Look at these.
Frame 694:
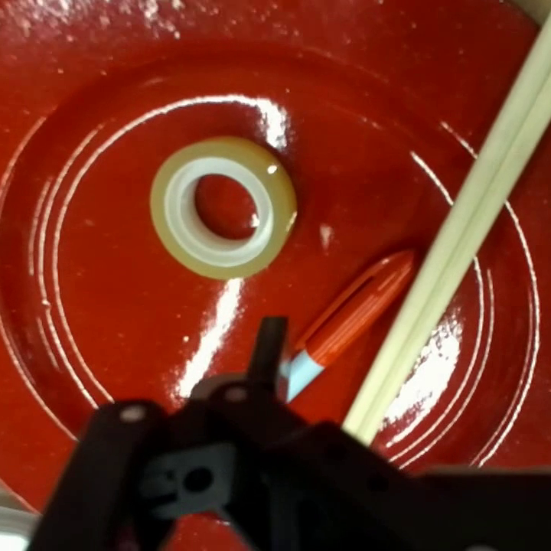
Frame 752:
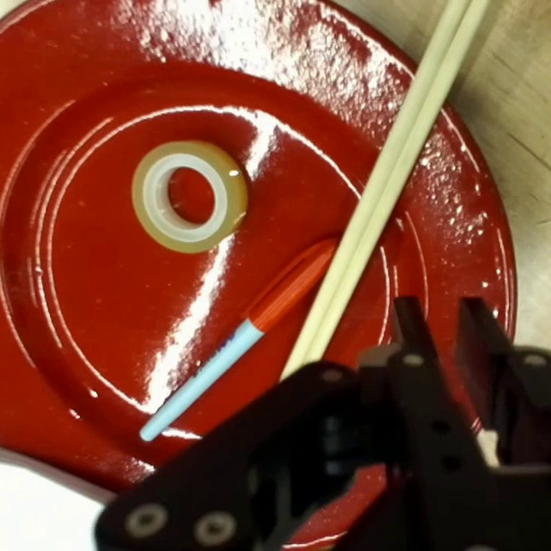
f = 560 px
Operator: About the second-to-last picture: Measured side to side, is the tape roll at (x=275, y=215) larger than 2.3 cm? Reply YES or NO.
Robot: YES
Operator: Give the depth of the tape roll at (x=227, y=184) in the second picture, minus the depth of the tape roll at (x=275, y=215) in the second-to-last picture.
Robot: 4.9 cm
